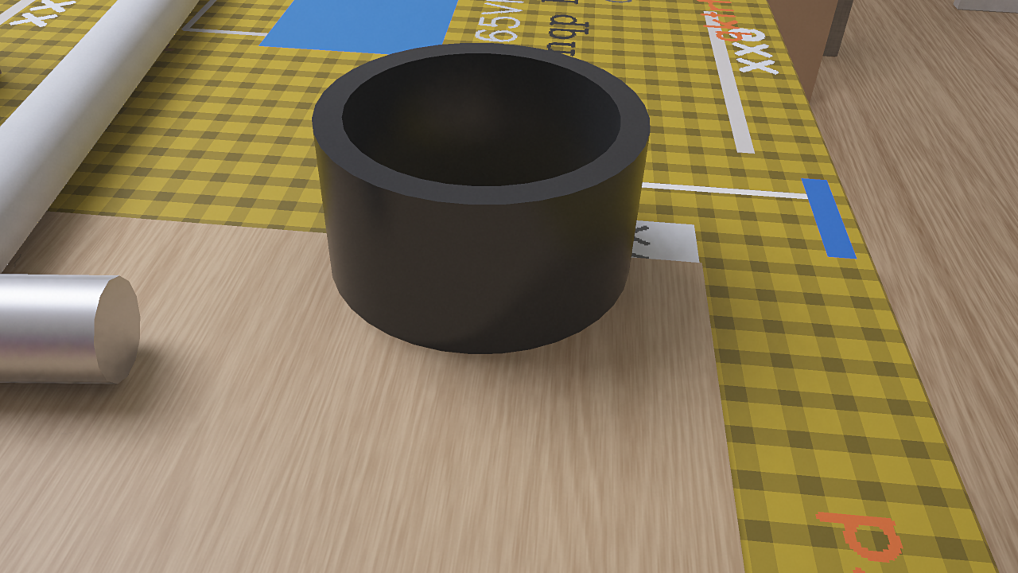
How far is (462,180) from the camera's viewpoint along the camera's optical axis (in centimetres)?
28.9

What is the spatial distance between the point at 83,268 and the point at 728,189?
0.21 metres

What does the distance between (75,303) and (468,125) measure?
0.13 metres

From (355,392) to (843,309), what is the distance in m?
0.14

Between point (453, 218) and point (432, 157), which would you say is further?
point (432, 157)

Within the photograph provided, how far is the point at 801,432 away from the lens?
0.21 m

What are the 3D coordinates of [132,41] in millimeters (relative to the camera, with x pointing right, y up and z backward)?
(-145, 94, -324)

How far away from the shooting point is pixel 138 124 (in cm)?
31.9

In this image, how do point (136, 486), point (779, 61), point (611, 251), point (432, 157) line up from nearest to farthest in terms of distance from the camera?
point (136, 486), point (611, 251), point (432, 157), point (779, 61)

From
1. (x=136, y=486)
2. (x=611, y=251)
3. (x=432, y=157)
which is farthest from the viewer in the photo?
(x=432, y=157)

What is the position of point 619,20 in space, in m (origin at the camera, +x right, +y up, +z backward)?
(0.054, 0.130, -0.411)

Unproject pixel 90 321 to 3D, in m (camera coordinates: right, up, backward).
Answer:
(-0.098, -0.008, -0.197)

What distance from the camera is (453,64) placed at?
10.29 inches

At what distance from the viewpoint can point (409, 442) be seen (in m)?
0.20

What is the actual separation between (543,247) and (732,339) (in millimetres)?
65

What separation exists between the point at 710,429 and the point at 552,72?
118mm

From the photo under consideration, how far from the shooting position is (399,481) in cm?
19.3

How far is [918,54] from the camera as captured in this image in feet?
7.64

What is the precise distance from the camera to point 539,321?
223 millimetres

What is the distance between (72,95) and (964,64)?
2491 mm

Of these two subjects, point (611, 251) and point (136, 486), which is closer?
point (136, 486)

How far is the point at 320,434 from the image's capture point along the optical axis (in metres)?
0.20
